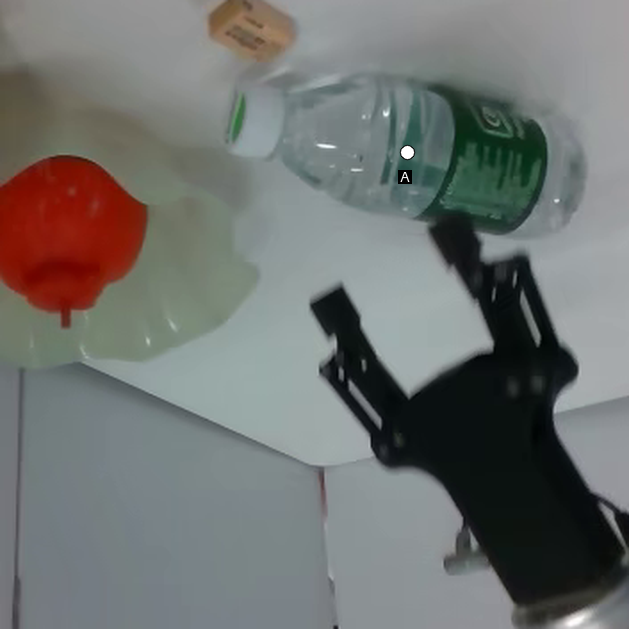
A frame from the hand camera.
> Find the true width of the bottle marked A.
6.3 centimeters
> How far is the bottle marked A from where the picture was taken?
48.8 centimeters
